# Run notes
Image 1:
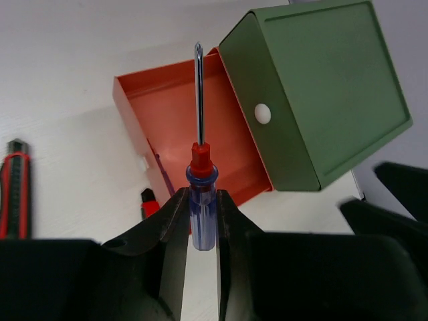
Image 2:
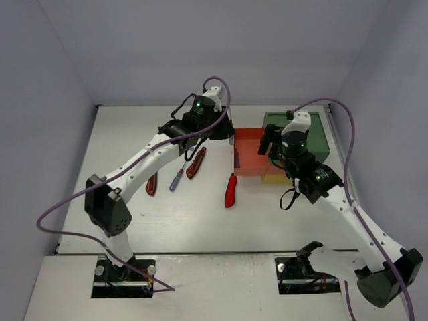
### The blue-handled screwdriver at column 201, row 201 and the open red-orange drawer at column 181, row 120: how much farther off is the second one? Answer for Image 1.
21.8 cm

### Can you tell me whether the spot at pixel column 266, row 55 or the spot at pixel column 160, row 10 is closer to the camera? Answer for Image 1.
The spot at pixel column 266, row 55

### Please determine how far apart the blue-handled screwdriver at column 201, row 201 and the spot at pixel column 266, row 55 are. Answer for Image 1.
17.8 cm

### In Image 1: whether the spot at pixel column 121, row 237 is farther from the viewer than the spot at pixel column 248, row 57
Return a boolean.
False

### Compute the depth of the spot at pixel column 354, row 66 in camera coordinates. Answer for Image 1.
30.2 cm

